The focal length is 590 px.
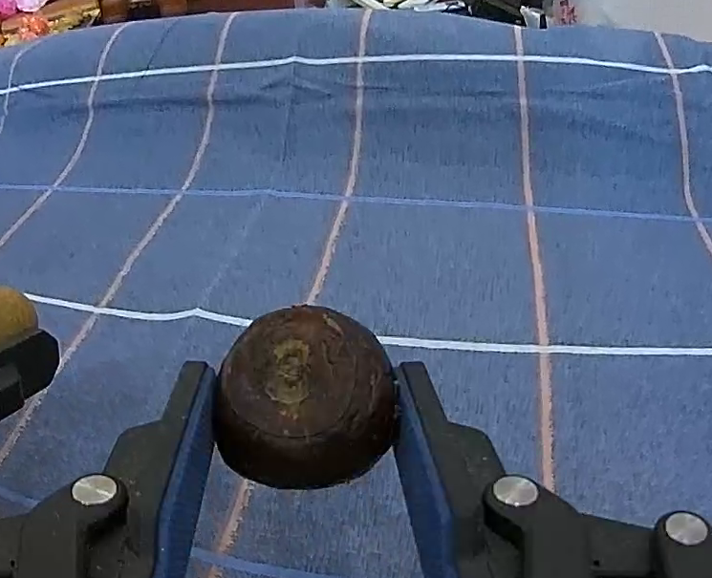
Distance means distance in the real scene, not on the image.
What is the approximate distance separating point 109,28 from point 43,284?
0.223 meters

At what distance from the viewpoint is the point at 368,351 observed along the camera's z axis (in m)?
0.113

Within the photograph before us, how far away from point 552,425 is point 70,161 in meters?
0.309

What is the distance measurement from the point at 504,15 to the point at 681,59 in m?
1.302

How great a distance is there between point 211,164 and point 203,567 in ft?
0.721

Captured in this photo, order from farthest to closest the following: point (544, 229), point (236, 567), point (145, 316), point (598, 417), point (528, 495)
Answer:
point (544, 229) → point (145, 316) → point (598, 417) → point (236, 567) → point (528, 495)

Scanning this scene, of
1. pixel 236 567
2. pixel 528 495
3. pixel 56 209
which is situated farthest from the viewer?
pixel 56 209

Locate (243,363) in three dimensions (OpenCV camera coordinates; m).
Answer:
(-0.022, 0.015, 0.114)

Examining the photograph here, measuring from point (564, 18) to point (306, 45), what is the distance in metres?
1.213

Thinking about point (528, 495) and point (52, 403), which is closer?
point (528, 495)

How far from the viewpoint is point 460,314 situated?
0.220 metres

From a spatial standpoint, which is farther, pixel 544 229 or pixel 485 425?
pixel 544 229

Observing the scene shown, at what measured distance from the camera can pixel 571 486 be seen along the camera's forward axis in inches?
6.30

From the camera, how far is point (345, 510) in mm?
161

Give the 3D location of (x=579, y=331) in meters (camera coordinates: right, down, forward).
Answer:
(0.083, 0.017, 0.208)

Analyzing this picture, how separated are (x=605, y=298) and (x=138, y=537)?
0.198 m

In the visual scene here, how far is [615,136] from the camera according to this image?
0.277 m

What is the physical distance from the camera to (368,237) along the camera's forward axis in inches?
10.19

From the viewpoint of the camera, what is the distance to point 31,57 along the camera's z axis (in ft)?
1.186

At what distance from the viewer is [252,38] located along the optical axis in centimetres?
32.6

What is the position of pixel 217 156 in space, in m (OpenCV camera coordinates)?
(-0.076, -0.073, 0.311)

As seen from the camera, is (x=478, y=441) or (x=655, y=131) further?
(x=655, y=131)

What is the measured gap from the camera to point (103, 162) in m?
0.323
